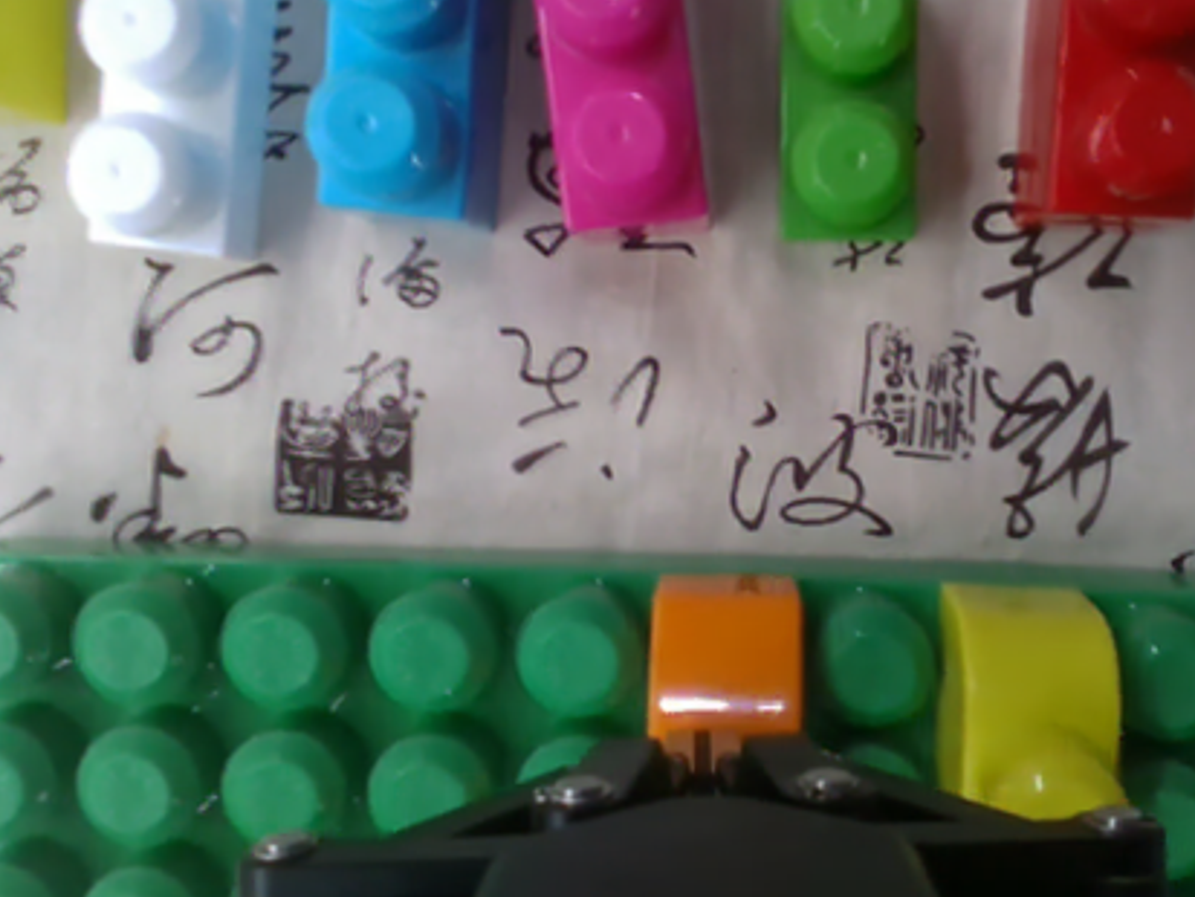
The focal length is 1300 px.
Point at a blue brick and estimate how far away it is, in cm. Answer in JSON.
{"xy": [406, 114], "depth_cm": 25.5}
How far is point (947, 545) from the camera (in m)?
0.31
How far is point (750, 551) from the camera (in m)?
0.32
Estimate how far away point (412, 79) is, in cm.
26.0
